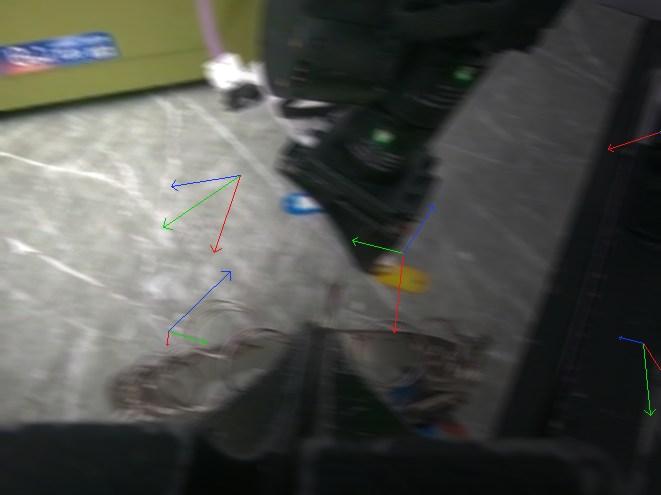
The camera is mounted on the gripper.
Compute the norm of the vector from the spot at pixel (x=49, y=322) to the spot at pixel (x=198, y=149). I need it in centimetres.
21 cm

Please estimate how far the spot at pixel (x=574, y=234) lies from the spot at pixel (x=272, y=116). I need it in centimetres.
31 cm

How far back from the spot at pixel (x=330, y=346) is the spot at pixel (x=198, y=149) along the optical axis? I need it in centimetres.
39 cm

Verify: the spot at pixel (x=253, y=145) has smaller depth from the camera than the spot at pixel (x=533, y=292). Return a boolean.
false

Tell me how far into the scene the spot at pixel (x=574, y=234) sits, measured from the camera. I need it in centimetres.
47 cm

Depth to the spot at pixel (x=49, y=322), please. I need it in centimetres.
42 cm

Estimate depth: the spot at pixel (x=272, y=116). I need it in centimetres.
54 cm

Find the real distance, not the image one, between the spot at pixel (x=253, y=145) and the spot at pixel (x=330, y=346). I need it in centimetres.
42 cm

